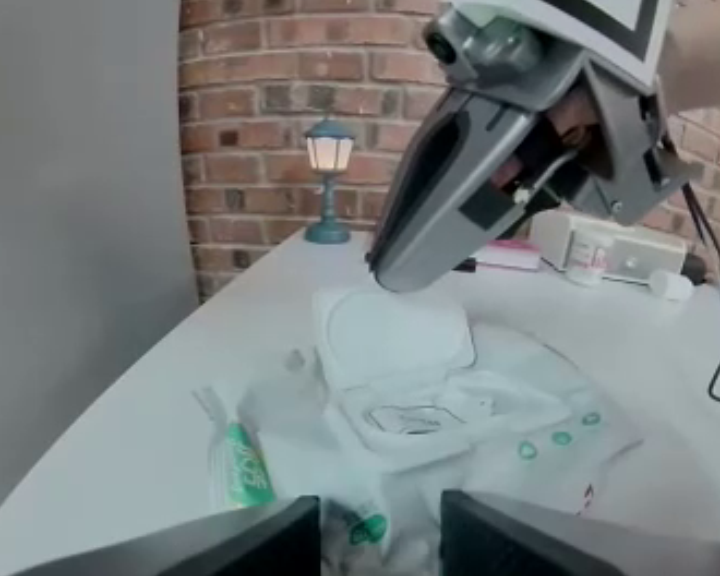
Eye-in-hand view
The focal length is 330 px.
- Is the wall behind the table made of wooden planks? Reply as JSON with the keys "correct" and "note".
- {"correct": false, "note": "The wall has a brick pattern, not wooden planks."}
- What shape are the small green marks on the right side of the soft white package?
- Small and roundish
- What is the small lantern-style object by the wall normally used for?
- Giving light
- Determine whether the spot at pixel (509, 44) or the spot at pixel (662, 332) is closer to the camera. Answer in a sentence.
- It looks like the spot at pixel (509, 44) is nearer.
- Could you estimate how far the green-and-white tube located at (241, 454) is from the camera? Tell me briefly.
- About 0.105m.
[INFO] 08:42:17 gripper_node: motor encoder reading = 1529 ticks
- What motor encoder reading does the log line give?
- The log line gives a motor encoder reading of 1529 ticks.
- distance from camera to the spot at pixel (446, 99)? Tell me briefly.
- Approximately 0.173m.
